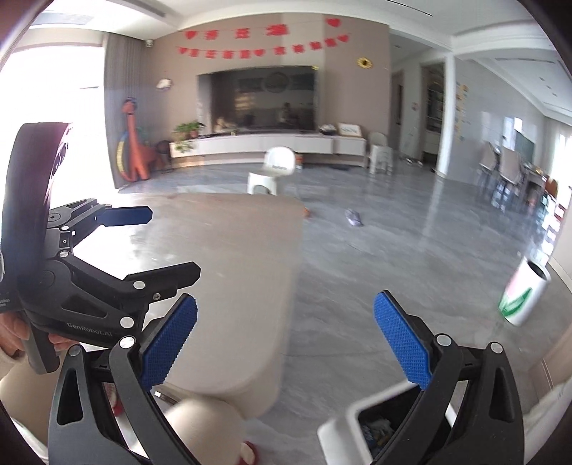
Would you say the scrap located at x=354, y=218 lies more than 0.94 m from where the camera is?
Yes
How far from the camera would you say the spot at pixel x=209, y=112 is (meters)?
That's 2.59 m.
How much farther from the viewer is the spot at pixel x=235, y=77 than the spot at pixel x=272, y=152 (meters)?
Roughly 0.62 m farther from the camera.
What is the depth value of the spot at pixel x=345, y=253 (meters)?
About 1.17 m.
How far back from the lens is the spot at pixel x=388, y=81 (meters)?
Maybe 2.28 m.
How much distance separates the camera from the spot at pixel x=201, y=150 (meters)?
Looks like 2.80 m.
